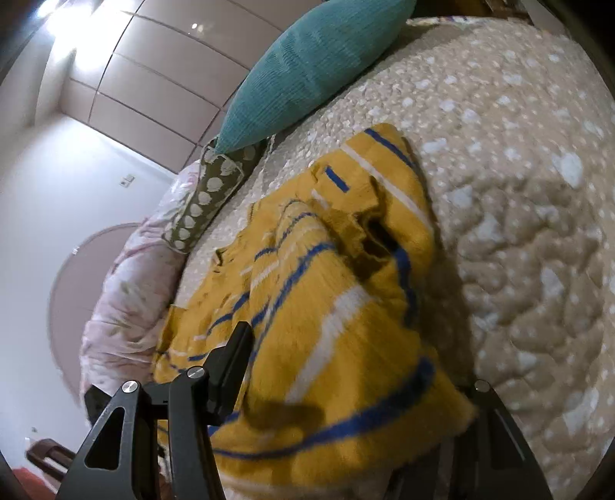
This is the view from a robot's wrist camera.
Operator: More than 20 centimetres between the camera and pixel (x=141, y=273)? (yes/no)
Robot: yes
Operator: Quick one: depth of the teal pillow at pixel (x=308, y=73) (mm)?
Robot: around 260 millimetres
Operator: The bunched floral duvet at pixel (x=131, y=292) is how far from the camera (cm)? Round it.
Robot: around 54 centimetres
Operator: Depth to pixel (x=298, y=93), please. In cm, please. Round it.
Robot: around 29 centimetres
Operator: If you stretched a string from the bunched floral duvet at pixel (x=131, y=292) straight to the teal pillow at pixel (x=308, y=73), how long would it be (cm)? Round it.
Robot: around 67 centimetres
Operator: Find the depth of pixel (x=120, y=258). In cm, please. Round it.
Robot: around 59 centimetres
